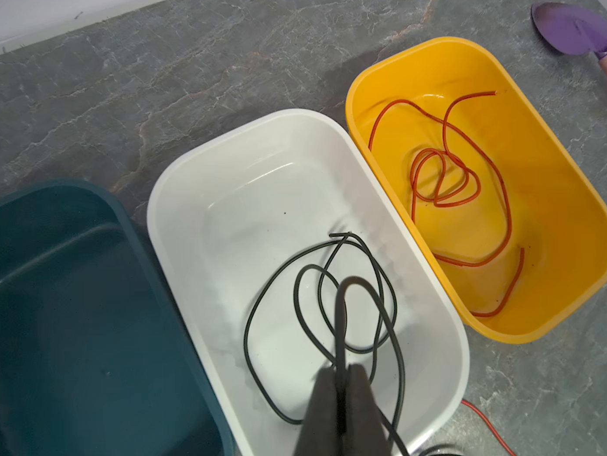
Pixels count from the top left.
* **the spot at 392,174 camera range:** 294 mm
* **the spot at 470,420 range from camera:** 247 mm
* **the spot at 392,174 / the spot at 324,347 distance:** 170 mm
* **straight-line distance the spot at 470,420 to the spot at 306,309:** 169 mm
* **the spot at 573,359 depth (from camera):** 257 mm
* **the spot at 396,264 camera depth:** 247 mm
